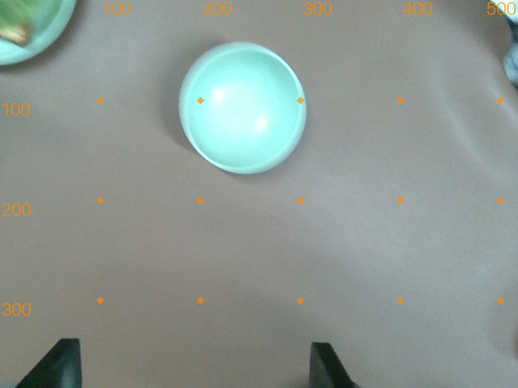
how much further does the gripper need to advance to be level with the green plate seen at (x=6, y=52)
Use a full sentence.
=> Measured along the approach axis, the fingertips are short of the green plate seen at (x=6, y=52) by 28.5 centimeters.
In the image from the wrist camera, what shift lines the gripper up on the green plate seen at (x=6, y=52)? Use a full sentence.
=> The lateral and vertical move bringing the gripper in line with the green plate seen at (x=6, y=52) is 22.8 centimeters left and 21.9 centimeters up.
